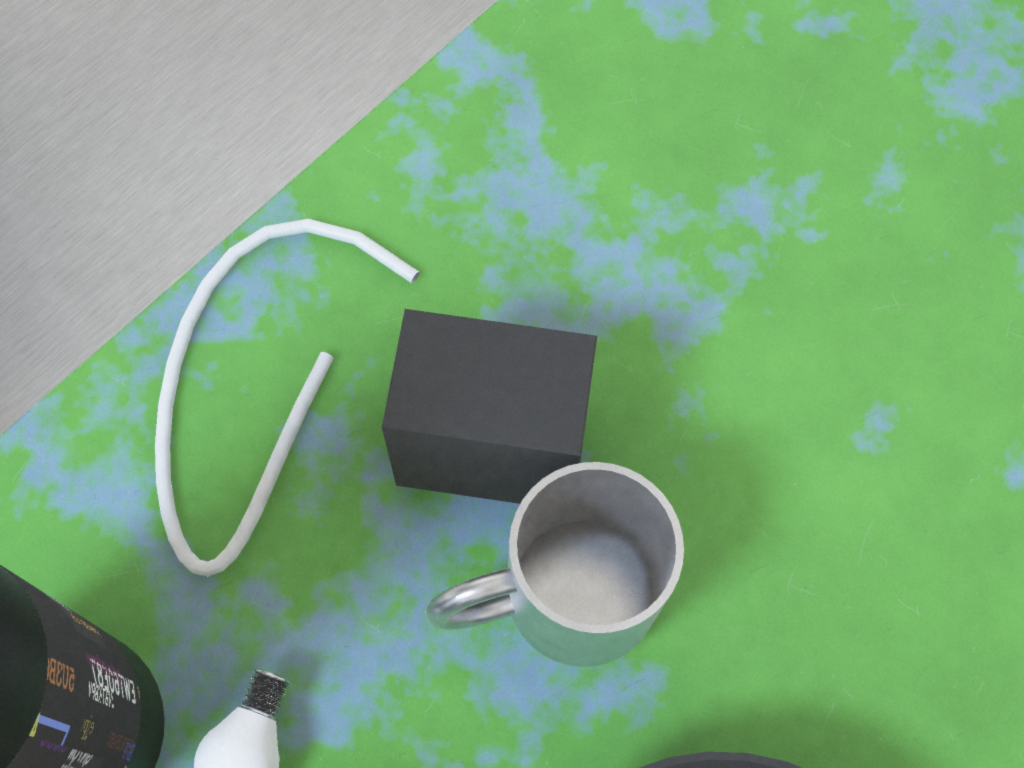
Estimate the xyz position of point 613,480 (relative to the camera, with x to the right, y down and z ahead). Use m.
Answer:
(0.041, 0.039, 0.518)

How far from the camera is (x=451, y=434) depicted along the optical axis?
511mm

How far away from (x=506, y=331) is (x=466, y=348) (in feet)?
0.06

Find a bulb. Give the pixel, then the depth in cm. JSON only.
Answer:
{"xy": [247, 729], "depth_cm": 52.2}

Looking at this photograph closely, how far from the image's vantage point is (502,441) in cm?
51.0

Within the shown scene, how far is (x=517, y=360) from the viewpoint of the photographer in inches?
20.59

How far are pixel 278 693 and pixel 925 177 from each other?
40.2 centimetres

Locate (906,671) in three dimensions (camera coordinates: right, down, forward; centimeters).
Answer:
(17.2, 12.6, 56.3)

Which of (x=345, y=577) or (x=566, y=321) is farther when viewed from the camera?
(x=566, y=321)

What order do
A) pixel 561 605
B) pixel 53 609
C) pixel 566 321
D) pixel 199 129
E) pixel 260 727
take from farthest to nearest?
pixel 199 129, pixel 566 321, pixel 561 605, pixel 260 727, pixel 53 609

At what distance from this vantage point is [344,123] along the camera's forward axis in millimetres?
1625

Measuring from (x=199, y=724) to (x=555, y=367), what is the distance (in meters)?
0.22

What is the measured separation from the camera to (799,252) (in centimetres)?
63.6

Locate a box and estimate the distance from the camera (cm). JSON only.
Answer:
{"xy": [485, 404], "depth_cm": 51.6}

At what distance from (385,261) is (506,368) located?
13.0cm

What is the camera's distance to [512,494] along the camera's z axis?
1.885ft

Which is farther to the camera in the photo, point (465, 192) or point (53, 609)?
point (465, 192)

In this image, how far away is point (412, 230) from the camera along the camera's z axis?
0.64 meters

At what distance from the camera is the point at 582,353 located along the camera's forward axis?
1.721 ft
